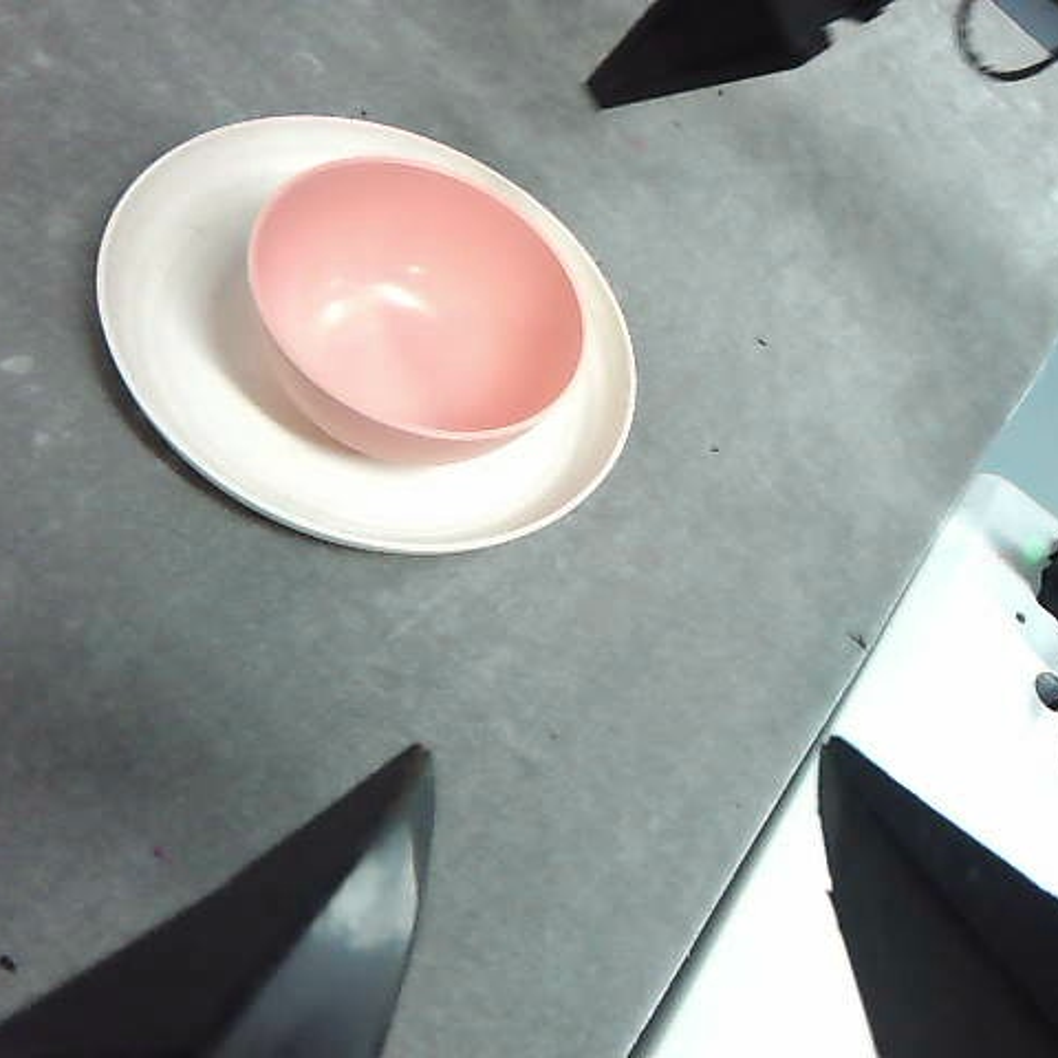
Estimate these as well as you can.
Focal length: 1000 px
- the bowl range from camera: 41.2 centimetres
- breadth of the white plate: 20.1 centimetres
